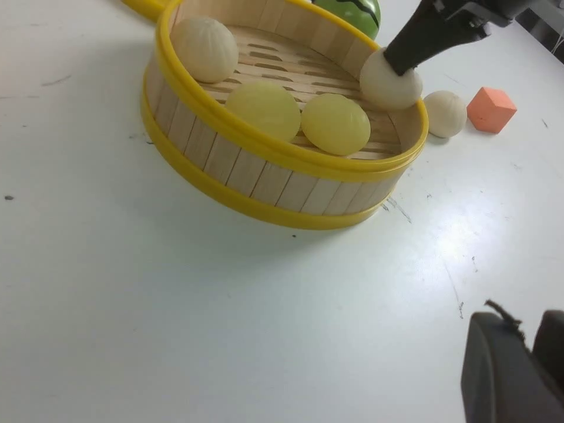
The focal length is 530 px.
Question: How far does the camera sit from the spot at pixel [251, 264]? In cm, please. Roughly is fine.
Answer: 35

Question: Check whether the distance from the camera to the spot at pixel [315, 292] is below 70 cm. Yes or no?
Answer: Yes

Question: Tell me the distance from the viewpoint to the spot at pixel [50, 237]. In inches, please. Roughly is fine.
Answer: 12

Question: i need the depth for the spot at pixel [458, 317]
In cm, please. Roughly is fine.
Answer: 39

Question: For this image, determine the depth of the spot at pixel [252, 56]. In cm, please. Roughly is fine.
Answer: 47

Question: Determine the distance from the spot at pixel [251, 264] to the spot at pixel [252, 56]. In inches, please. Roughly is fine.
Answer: 8

